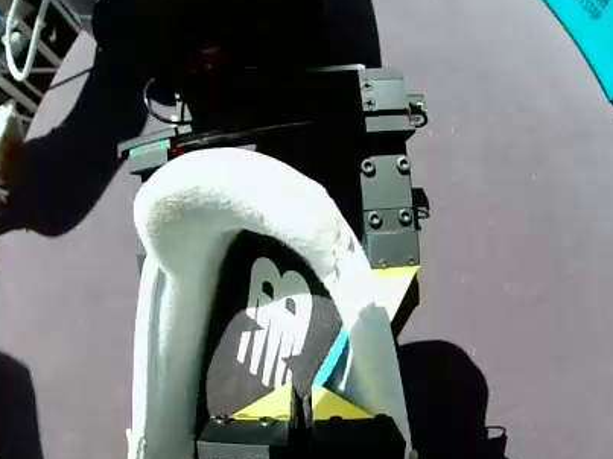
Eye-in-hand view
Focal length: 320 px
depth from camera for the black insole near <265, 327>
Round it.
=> 0.11 meters.
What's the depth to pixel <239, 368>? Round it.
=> 0.11 meters.
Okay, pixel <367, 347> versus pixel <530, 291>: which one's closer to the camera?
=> Pixel <367, 347>.
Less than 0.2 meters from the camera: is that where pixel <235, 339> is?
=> Yes.
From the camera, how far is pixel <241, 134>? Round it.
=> 0.13 meters.
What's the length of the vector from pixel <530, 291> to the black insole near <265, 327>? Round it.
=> 0.16 meters.
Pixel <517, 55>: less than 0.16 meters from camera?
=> No.
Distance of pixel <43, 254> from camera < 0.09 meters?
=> No.
